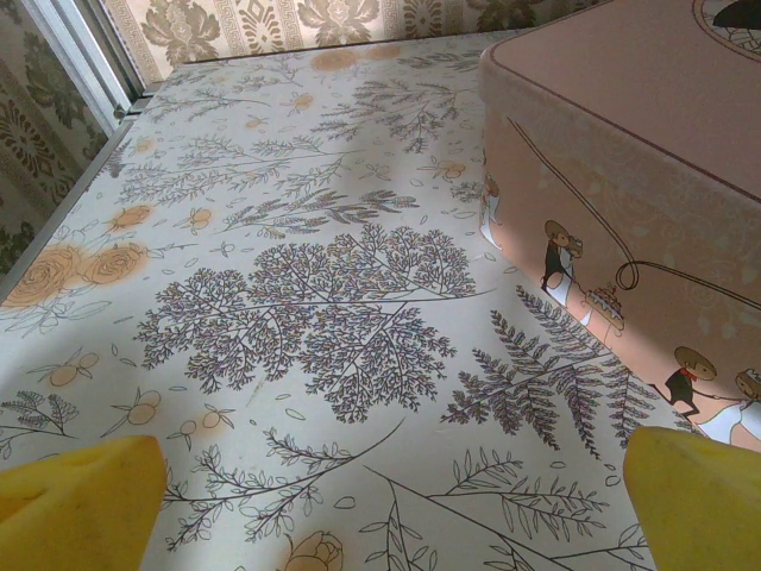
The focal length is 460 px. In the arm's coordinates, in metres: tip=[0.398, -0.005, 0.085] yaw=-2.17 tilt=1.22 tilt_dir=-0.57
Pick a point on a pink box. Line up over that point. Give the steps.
Pink box: pixel (622, 201)
Where the gripper would land: (416, 548)
Gap right in the picture ≈ 0.071 m
Gap up in the picture ≈ 0.074 m
Picture right, in the arm's axes = (cos(yaw), sin(yaw)) = (cos(-2.17), sin(-2.17)) = (-0.564, -0.826)
Picture up, in the arm's axes = (-sin(yaw), cos(yaw)) = (0.826, -0.564)
Move = gap right · picture right + gap up · picture up = 0.071 · (-0.564, -0.826) + 0.074 · (0.826, -0.564) = (0.021, -0.100) m
Target = tip + move = (0.398, -0.005) + (0.021, -0.100) = (0.419, -0.105) m
Length of the move = √(0.021² + (-0.100)²) = 0.102 m
Lined up before moving (within 0.02 m)? 0.102 ≥ 0.02, so no
